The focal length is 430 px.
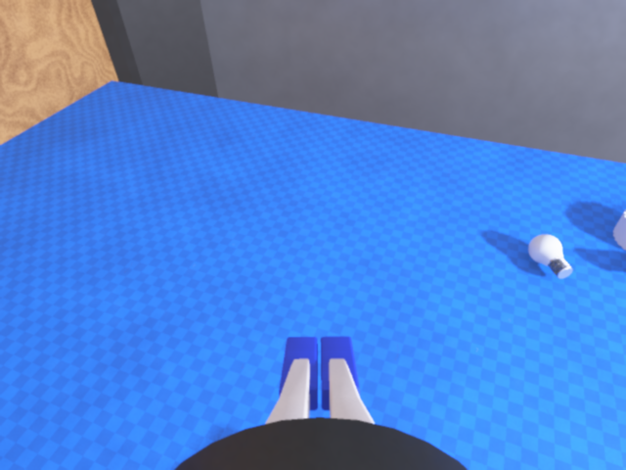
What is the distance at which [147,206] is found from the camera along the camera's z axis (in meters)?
0.41

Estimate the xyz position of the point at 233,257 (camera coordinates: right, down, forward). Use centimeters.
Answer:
(-6.6, 1.8, 35.2)

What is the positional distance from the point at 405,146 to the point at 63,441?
0.40 m

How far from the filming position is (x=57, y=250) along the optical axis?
1.195ft

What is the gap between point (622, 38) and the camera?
23.52 inches

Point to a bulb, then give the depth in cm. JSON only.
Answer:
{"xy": [550, 255], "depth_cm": 32.1}

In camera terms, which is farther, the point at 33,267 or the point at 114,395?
the point at 33,267

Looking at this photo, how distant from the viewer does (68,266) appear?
0.35 m

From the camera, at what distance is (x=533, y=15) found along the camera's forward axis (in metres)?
0.62

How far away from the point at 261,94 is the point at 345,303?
671 mm

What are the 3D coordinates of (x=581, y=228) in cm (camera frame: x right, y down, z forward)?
(23.0, -0.5, 36.6)

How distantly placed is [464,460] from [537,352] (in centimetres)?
9.2

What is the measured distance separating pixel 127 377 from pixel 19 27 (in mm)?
445

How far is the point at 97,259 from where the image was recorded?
354 mm

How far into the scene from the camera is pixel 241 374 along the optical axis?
0.28 m

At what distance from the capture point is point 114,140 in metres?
0.50

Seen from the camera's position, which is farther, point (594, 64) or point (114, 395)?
point (594, 64)
